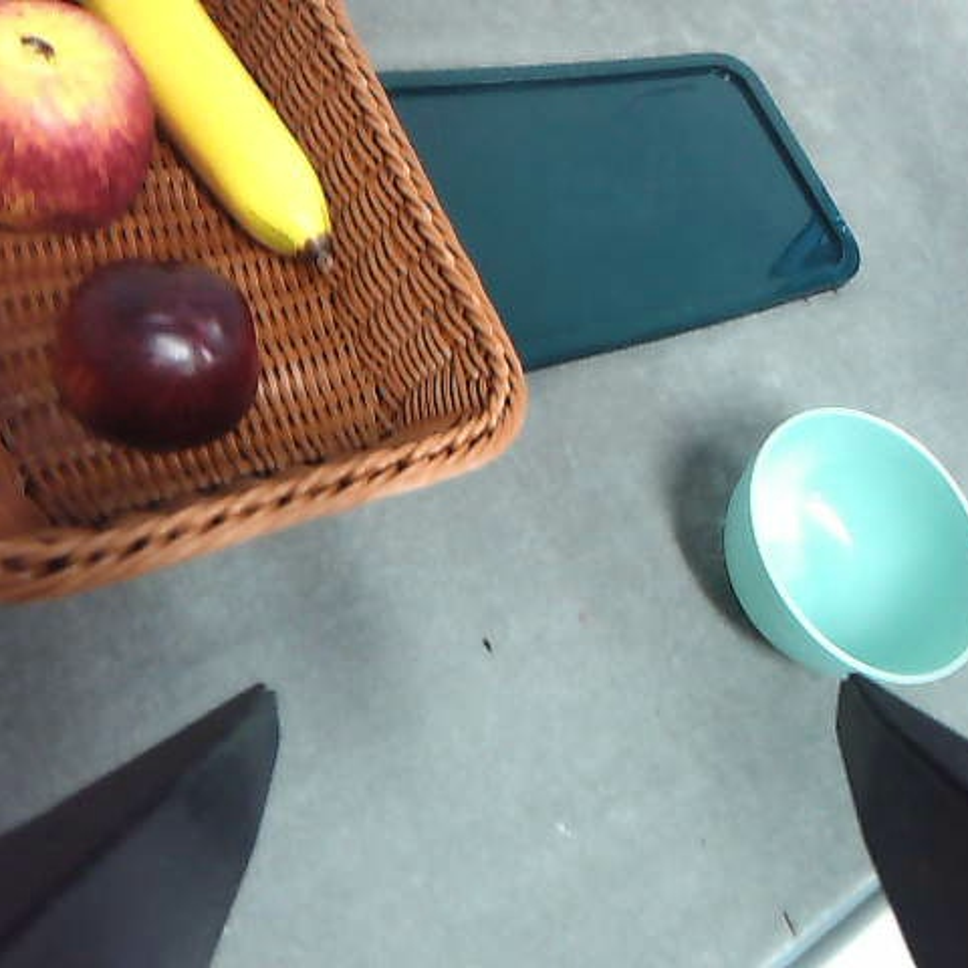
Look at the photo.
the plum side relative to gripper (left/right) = left
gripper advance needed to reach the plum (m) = 0.17
